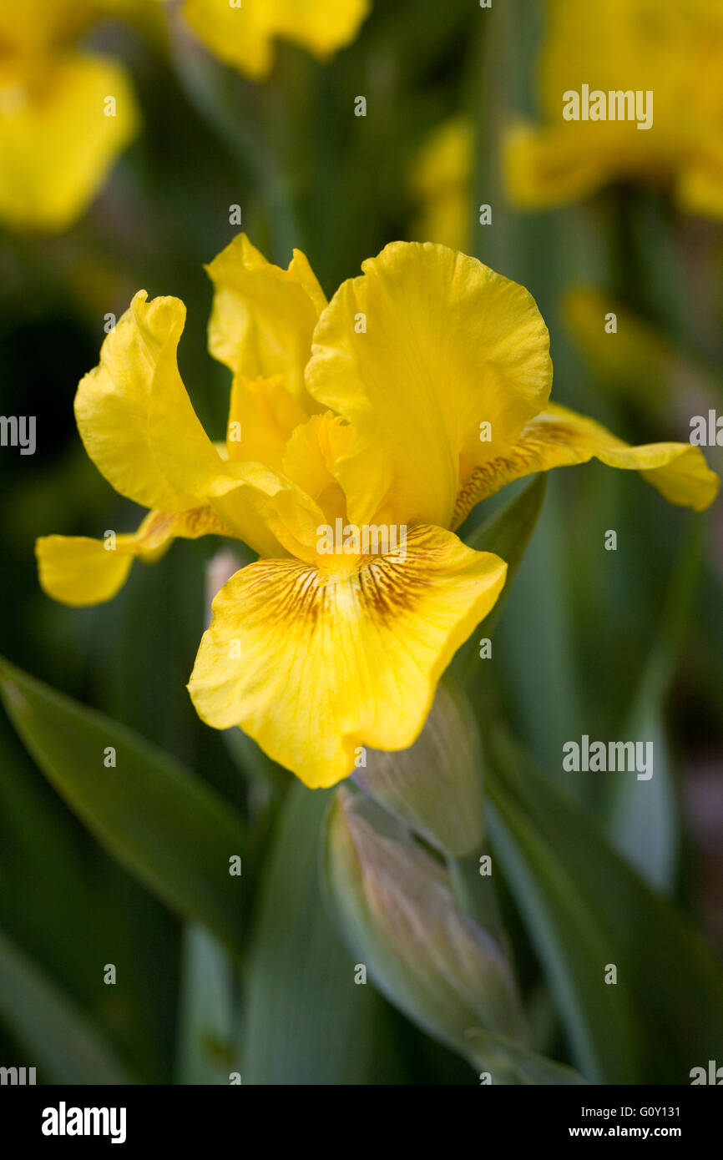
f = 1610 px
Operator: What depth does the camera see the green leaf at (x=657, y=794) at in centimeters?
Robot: 25.9 centimetres
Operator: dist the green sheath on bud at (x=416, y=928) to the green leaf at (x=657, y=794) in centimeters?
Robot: 6.9 centimetres
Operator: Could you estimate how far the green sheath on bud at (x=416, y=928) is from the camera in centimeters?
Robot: 20.4 centimetres
